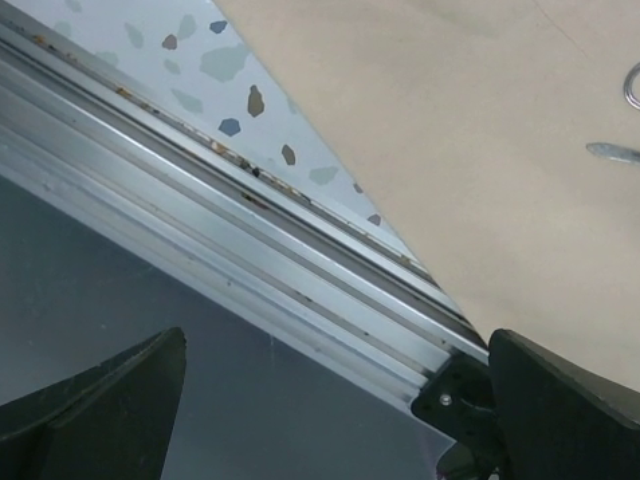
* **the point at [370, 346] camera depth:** 39.7 cm
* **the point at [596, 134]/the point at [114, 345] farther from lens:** The point at [114, 345]
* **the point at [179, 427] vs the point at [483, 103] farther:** The point at [179, 427]
